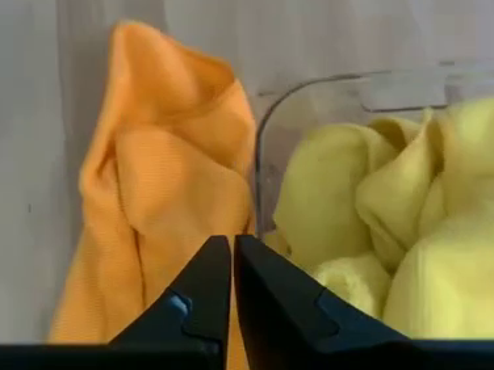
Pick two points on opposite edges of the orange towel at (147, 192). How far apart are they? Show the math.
True span ≈ 10.1 cm
Opposite edges: (80, 180), (251, 212)
Span in the image = √((251 - 80)² + (212 - 180)²) = 174 px
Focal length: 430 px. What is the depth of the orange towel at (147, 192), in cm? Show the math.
Depth = focal length · true span / span in the image = 430 · 10.1 / 174 = 25.0 cm
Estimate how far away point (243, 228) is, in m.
0.237
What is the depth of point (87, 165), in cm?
25.5
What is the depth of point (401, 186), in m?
0.177
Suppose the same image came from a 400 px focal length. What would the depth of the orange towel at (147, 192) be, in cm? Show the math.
Depth = focal length · true span / span in the image = 400 · 10.1 / 174 = 23.2 cm
